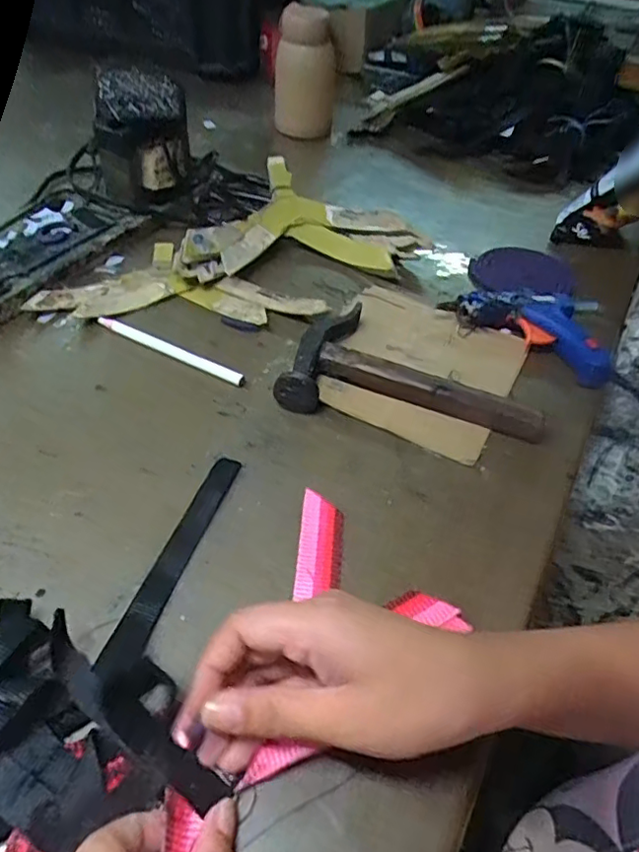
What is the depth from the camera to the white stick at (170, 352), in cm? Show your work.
Edges: (97, 320), (244, 383)
Physical size across the line of sight ≈ 12.7 cm
Size in the image = √((244 - 97)² + (383 - 320)²) = 160 px
Focal length ≈ 580 px
Distance = focal length × physical size / size in the image = 580 × 12.7 / 160 = 46.0 cm
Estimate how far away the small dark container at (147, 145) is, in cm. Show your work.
Edges: (134, 66), (144, 205)
Physical size across the line of sight ≈ 13.7 cm
Size in the image = √((144 - 134)² + (205 - 66)²) = 139 px
Distance = focal length × physical size / size in the image = 580 × 13.7 / 139 = 57.2 cm
